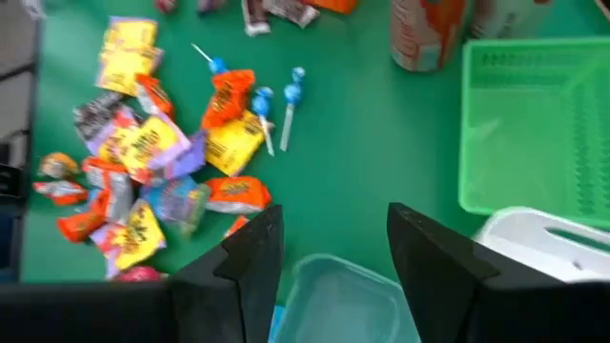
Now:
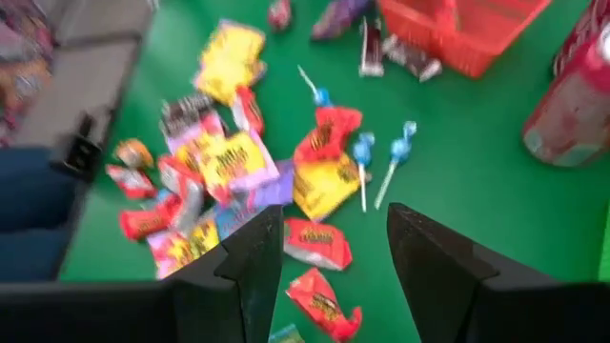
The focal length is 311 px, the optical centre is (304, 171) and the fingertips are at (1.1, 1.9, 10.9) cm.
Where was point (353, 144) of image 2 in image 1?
[251, 100]
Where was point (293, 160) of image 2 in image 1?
[202, 129]
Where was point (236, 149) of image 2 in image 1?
[149, 133]
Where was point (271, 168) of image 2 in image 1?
[183, 141]
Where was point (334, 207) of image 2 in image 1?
[246, 159]
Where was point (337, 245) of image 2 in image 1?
[256, 191]
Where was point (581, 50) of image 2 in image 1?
out of view
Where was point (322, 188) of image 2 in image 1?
[233, 146]
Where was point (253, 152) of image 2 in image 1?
[164, 132]
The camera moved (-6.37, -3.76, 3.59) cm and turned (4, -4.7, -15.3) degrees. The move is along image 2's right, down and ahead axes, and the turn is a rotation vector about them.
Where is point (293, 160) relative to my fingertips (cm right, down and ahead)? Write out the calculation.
Same point in image 1: (202, 129)
Lens distortion: small
Without the rotation = (202, 129) rotated by (-4, 4.7, 15.3) degrees = (241, 130)
Shift in x = 241 - 293 = -52 px
Pixels from centre = 241 - 304 = -63 px
Depth = (focal length · move right - pixels from centre · move ahead) / shift = (311 · (-6.37) - (-63) · 3.59) / (-52) = (-1981.07 - (-226.17)) / (-52) = -1754.9 / (-52) = 33.7 cm
Right of the camera = (x - centre x) · depth / focal length = (293 - 304) · 33.7 / 311 = -1.2 cm
Down from the camera = (y - centre y) · depth / focal length = (160 - 171) · 33.7 / 311 = -1.2 cm
From the fingertips = (right, down, depth) - fingertips = (-1.2, -1.2, 33.7) - (1.1, 1.9, 10.9) = (-2.3, -3.1, 22.8) cm
Would the fingertips close on that exact spot? no
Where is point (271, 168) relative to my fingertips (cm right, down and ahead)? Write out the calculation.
Same point in image 1: (183, 141)
Lens distortion: small
Without the rotation = (183, 141) rotated by (-4, 4.7, 15.3) degrees = (221, 137)
Shift in x = 221 - 271 = -50 px
Pixels from centre = 221 - 304 = -83 px
Depth = (focal length · move right - pixels from centre · move ahead) / shift = (311 · (-6.37) - (-83) · 3.59) / (-50) = (-1981.07 - (-297.97)) / (-50) = -1683.1 / (-50) = 33.7 cm
Right of the camera = (x - centre x) · depth / focal length = (271 - 304) · 33.7 / 311 = -3.6 cm
Down from the camera = (y - centre y) · depth / focal length = (168 - 171) · 33.7 / 311 = -0.3 cm
From the fingertips = (right, down, depth) - fingertips = (-3.6, -0.3, 33.7) - (1.1, 1.9, 10.9) = (-4.7, -2.2, 22.8) cm
Would the fingertips close on that exact spot? no
